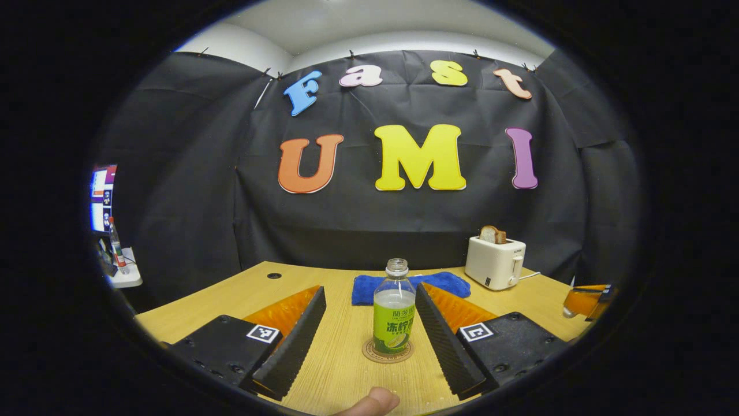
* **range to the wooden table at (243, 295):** 35.8cm
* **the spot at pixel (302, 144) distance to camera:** 68.9cm
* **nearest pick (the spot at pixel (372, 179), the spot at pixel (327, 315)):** the spot at pixel (327, 315)
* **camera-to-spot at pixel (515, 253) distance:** 36.3cm
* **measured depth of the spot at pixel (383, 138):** 64.4cm
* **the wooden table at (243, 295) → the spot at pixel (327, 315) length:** 25.3cm
